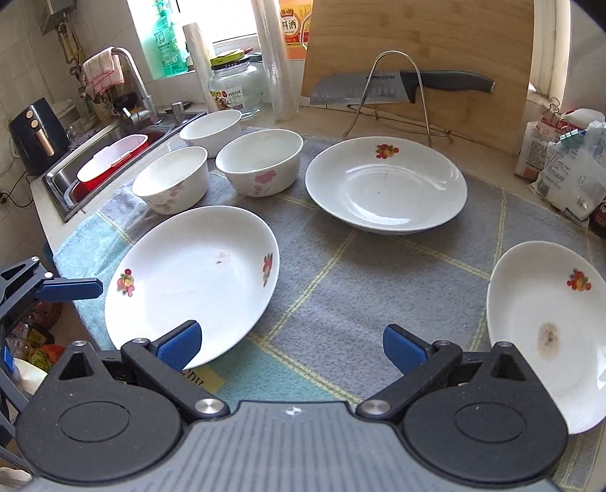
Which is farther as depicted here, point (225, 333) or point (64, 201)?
point (64, 201)

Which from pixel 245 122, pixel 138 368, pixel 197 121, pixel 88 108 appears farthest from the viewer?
pixel 88 108

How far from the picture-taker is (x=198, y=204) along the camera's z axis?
354 mm

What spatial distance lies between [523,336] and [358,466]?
23.1cm

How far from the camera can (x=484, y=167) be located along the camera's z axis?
1.065 feet

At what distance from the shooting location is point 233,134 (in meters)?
0.410

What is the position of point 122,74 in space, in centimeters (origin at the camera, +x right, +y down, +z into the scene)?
(-49.6, -53.5, 57.4)

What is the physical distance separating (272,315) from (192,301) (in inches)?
3.07

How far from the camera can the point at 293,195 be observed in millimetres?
334

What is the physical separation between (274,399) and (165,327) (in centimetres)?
12.0

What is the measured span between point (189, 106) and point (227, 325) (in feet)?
2.467

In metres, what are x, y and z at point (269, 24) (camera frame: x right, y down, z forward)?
(-0.041, -0.400, 0.355)

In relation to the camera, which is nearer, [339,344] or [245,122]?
[339,344]

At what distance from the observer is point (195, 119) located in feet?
1.974

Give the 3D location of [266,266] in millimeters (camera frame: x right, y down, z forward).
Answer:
(-24, 6, 245)

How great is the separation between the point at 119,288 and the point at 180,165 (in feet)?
0.660

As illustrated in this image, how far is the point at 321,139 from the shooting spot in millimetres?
412

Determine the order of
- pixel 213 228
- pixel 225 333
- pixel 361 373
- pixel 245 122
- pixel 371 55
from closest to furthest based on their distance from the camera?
pixel 361 373
pixel 225 333
pixel 213 228
pixel 371 55
pixel 245 122

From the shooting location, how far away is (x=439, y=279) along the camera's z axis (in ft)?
0.751

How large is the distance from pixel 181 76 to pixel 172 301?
748mm

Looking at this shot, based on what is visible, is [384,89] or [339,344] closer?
[339,344]

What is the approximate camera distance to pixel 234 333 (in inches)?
8.19

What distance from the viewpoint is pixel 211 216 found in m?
0.292
